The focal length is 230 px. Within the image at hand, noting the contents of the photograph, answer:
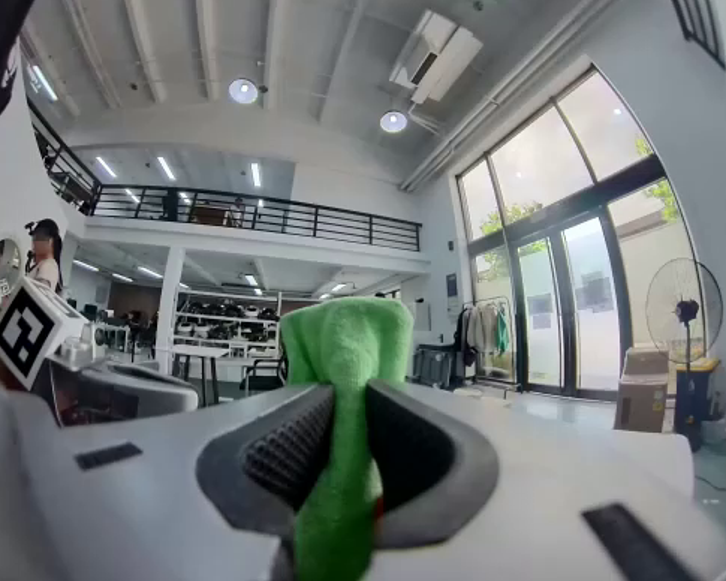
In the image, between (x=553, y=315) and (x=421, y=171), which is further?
(x=421, y=171)

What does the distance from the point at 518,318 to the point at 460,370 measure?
4.586 feet

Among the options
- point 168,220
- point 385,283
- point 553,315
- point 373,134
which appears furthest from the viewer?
point 385,283

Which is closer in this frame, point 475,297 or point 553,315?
point 553,315

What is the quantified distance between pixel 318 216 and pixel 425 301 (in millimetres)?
3127

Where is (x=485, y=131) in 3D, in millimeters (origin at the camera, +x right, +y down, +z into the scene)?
(2424, -3009, 3459)

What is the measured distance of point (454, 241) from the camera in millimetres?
4479

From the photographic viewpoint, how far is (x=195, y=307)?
3740mm

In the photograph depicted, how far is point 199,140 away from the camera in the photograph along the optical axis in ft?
12.755

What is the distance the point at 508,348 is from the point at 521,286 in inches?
40.57

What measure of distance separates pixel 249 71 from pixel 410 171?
476.2cm

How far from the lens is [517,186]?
3.349 m

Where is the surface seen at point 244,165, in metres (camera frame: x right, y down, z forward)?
(-3.413, -3.577, 5.433)

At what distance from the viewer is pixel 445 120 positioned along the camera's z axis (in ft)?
13.912

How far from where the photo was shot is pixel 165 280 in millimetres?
3303

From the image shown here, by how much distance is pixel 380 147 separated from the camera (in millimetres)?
5497

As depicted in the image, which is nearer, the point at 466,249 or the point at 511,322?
the point at 511,322

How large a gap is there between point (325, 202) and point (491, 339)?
4285mm

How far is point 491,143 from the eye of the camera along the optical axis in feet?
11.823

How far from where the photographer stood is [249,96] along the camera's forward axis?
9.455 feet

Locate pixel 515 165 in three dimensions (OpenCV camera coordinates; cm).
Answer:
(281.2, -219.5, 331.7)

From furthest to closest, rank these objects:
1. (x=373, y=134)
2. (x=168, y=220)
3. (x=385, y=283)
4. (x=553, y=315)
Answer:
(x=385, y=283) → (x=373, y=134) → (x=168, y=220) → (x=553, y=315)

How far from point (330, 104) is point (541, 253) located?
529.8 centimetres
